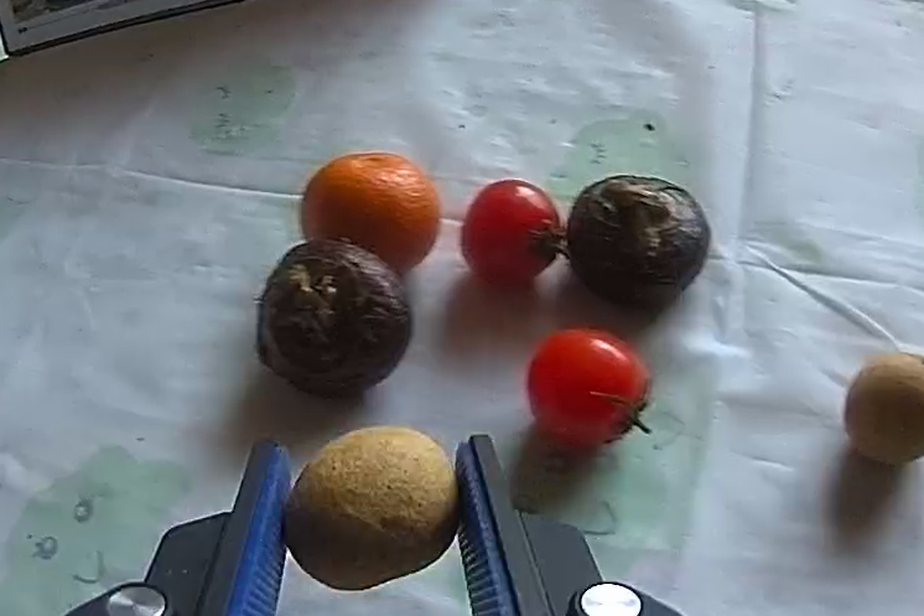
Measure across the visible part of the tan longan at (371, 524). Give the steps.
Actual size: about 2.5 cm
Edge pixels: (371, 426), (371, 588)
Size in pixels = 588 - 426 = 162 px
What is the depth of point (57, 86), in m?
0.363
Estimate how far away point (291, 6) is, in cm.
36.2
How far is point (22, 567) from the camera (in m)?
0.174
